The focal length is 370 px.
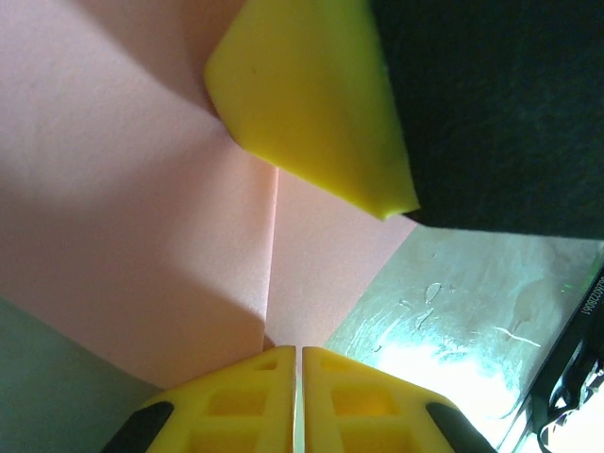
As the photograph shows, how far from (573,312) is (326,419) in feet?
0.934

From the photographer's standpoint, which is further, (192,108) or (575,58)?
(192,108)

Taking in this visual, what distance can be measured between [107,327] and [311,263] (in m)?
0.047

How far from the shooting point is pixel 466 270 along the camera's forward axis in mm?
145

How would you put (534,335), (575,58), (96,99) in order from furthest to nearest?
1. (534,335)
2. (96,99)
3. (575,58)

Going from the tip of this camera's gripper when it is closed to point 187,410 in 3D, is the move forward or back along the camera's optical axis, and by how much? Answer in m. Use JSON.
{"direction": "back", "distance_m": 0.031}

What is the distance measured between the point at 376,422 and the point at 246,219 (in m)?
0.044

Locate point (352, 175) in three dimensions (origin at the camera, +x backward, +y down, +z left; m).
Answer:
(-0.045, -0.007, -0.007)

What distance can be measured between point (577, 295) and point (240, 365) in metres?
0.279

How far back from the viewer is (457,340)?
15.3 centimetres

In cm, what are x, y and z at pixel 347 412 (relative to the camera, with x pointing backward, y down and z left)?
(-7.3, 3.6, -1.0)

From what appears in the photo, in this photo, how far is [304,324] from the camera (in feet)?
0.310

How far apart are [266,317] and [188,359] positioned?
0.020 m

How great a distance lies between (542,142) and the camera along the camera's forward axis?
0.119ft

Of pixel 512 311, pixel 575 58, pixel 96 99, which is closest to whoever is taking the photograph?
pixel 575 58

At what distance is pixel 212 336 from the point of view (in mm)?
78

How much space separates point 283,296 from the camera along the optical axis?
8.8 cm

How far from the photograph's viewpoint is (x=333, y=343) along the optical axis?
0.340 ft

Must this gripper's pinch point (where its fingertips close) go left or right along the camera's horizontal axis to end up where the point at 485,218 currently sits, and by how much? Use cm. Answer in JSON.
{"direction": "right", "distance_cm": 2.1}

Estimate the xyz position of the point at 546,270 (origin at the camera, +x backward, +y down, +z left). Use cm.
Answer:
(-20.7, 2.3, -14.1)

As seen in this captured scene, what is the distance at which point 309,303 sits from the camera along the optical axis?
94 mm

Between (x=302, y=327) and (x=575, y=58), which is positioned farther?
(x=302, y=327)

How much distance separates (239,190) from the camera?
75mm

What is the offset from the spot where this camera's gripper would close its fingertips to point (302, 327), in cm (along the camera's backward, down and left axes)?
(-0.1, -1.0, -0.1)

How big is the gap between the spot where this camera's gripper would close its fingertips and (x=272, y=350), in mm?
11

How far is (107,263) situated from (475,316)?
149mm
